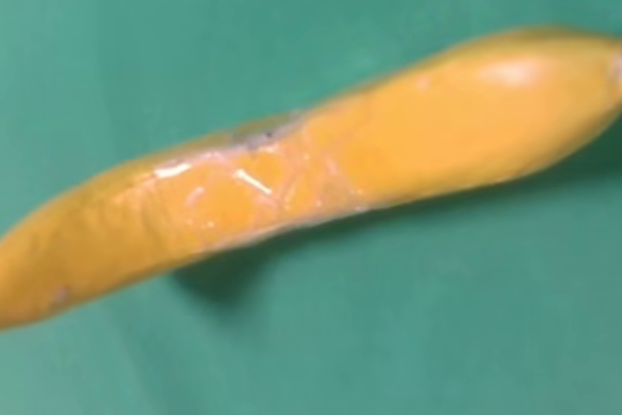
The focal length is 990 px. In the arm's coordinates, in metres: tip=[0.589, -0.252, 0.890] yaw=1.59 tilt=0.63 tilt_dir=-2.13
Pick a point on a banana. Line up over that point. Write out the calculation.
Banana: pixel (503, 104)
Where the gripper would land: (561, 183)
Error right in the picture ≈ 0.001 m
Error up in the picture ≈ 0.022 m
Picture right, in the arm's axes = (cos(yaw), sin(yaw)) = (cos(1.59), sin(1.59)) = (-0.019, 1.000)
Picture up, in the arm's axes = (-sin(yaw), cos(yaw)) = (-1.000, -0.019)
Move = error right × picture right + error up × picture up = 0.001 × (-0.019, 1.000) + 0.022 × (-1.000, -0.019) = (-0.022, 0.001) m
Goal = tip + move = (0.589, -0.252) + (-0.022, 0.001) = (0.567, -0.251) m
Distance to move = √((-0.022)² + 0.001²) = 0.022 m
Already lined up (within 0.02 m)? 0.022 ≥ 0.02, so no
